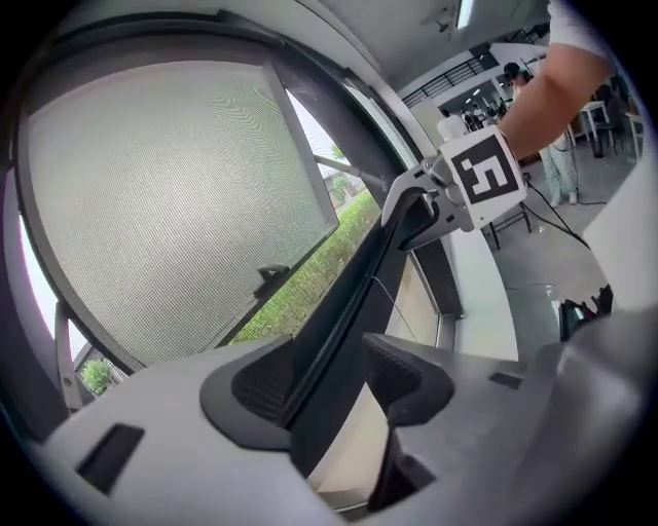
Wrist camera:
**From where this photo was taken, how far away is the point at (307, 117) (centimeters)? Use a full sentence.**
Along the camera's viewing axis, the point at (307, 117) is 46.3 centimeters out.

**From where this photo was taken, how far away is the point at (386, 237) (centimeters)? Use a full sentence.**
Along the camera's viewing axis, the point at (386, 237) is 25.6 centimeters out.

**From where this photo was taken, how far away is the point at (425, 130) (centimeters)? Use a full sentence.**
Along the camera's viewing axis, the point at (425, 130) is 190.3 centimeters out.

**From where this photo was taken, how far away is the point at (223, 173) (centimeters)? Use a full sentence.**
Along the camera's viewing axis, the point at (223, 173) is 32.8 centimeters out.

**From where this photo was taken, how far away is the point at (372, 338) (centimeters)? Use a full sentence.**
Along the camera's viewing axis, the point at (372, 338) is 9.9 centimeters out.

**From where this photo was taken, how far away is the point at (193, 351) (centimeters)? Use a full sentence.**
Along the camera's viewing axis, the point at (193, 351) is 27.2 centimeters out.

